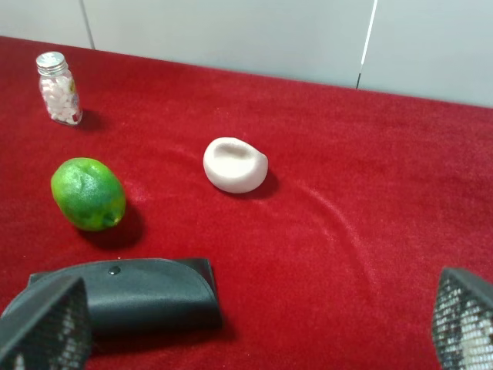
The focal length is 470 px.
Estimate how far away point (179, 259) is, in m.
0.436
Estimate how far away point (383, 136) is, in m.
0.588
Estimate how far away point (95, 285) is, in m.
0.392
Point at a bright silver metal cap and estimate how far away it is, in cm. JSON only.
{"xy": [51, 65], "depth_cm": 53.5}
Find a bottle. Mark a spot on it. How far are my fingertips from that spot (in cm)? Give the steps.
Where the fingertips would meet: at (257, 303), depth ≈ 12.0 cm
Bottle: at (57, 84), depth ≈ 54.9 cm
Ahead = object depth - fingertip depth = 54.9 - 12.0 = 42.9 cm
Right of the fingertips ≈ -22.4 cm
Down from the fingertips ≈ -14.8 cm
Total distance = sqrt(ahead^2 + right^2 + down^2) = sqrt(42.9^2 + (-22.4)^2 + (-14.8)^2) = 50.6 cm
